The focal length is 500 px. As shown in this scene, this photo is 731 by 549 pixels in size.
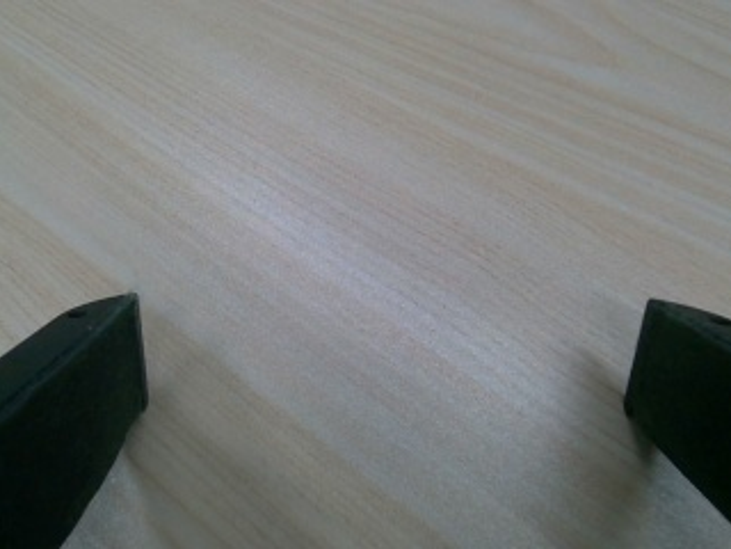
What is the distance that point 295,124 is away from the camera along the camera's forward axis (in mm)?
130

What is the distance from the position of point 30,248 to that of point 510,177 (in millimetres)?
116

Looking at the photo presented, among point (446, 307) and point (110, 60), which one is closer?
point (446, 307)

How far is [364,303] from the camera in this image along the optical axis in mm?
109

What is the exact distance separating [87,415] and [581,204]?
113mm

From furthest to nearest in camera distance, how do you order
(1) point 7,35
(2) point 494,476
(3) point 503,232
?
(1) point 7,35 > (3) point 503,232 > (2) point 494,476

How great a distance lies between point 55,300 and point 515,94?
0.414 feet

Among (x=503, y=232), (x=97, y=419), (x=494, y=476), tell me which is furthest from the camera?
(x=503, y=232)

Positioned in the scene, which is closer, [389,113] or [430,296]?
[430,296]

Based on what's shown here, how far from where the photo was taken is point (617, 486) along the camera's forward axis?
0.096 m

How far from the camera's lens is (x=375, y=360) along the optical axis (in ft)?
0.339

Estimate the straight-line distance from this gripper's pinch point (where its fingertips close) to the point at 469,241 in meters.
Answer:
0.027

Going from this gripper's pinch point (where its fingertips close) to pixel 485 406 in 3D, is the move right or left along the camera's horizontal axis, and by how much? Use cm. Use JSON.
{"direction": "right", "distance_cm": 2.2}

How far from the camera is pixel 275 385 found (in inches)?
3.94

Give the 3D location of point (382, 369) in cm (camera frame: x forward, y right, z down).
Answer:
(10.3, 0.3, 1.9)

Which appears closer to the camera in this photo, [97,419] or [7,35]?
[97,419]

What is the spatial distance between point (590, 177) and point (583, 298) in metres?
0.034

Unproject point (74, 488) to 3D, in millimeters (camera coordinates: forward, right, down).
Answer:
(65, -40, 29)

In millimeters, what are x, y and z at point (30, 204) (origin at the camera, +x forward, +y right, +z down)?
(115, -81, -17)

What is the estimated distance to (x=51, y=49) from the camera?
13.8cm

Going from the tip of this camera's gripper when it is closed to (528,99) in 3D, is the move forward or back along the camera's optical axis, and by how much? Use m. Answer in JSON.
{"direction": "forward", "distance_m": 0.025}

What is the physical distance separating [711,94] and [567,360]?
92 mm

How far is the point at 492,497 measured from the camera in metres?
0.093

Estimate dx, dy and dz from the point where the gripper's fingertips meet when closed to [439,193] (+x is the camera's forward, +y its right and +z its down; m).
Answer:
(0.010, 0.016, -0.026)

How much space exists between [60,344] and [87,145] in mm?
79

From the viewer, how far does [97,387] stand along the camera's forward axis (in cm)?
6.9

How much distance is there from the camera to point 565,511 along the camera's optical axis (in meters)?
0.093
